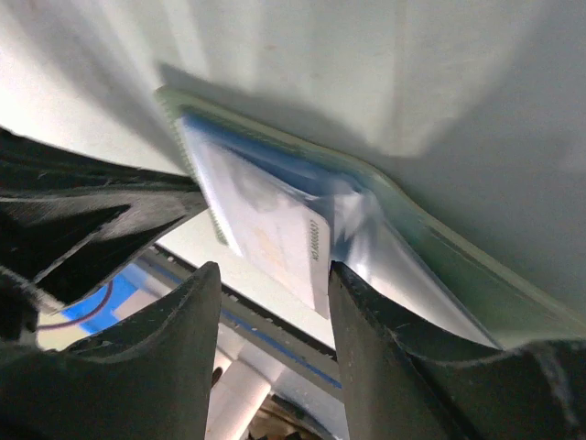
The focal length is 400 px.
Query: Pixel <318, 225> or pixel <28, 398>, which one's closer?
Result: Pixel <28, 398>
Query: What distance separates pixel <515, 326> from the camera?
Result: 4.8 inches
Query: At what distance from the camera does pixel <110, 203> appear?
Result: 6.2 inches
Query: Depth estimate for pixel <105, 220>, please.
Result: 6.3 inches
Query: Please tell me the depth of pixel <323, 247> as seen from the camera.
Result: 5.7 inches
